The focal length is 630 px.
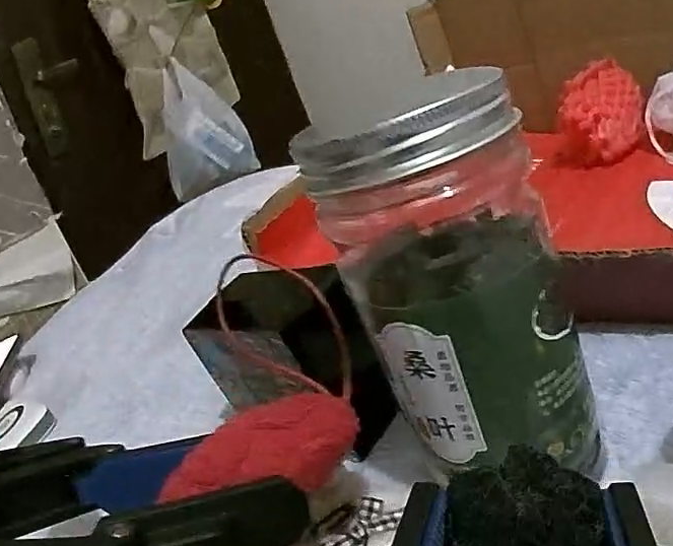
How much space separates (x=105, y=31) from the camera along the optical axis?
1277 millimetres

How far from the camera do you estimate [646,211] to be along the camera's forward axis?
296mm

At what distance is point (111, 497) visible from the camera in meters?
0.177

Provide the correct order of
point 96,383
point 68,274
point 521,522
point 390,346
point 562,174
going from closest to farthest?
point 521,522, point 390,346, point 562,174, point 96,383, point 68,274

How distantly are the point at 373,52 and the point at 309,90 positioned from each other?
26.2cm

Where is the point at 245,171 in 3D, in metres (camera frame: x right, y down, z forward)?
(-0.213, -0.229, 1.401)

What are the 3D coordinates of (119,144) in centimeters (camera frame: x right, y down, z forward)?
(-50.1, -28.9, 134.0)

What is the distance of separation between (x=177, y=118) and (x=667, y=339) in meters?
1.292

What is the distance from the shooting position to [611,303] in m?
0.223

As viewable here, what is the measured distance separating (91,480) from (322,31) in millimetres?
1614

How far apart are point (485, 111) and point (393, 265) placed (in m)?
0.041

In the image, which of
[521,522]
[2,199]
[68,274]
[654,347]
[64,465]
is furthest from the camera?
[68,274]

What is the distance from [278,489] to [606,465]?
0.339 feet

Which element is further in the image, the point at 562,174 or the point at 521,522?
the point at 562,174

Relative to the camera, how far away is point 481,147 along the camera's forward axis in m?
0.133

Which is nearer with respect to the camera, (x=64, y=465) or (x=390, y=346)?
(x=390, y=346)

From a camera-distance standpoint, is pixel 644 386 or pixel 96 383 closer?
pixel 644 386

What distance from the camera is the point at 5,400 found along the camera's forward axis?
497 mm

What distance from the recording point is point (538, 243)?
0.147 metres

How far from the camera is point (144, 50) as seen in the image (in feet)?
4.373

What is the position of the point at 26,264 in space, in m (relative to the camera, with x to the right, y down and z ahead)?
(-0.613, -0.032, 1.120)

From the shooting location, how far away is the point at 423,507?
10.1 centimetres

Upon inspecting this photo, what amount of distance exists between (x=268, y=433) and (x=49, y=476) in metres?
0.077
